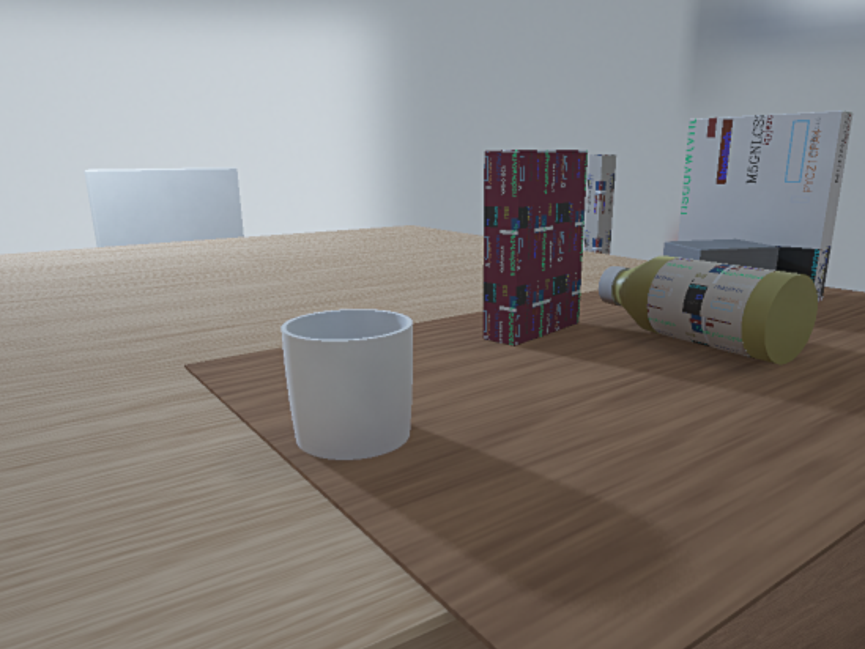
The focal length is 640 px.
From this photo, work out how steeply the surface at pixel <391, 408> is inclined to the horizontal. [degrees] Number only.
87
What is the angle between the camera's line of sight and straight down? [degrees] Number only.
76
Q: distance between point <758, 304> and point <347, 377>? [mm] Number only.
257
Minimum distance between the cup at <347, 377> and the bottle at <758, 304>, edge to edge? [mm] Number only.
212
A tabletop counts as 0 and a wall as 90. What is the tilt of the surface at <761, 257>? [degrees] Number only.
90
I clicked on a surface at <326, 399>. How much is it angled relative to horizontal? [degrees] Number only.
87
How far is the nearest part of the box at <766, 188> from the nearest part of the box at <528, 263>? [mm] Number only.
182
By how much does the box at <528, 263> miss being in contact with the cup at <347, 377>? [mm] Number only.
143
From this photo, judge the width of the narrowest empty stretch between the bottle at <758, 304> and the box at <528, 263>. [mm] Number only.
16
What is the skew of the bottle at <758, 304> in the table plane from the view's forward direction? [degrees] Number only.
32
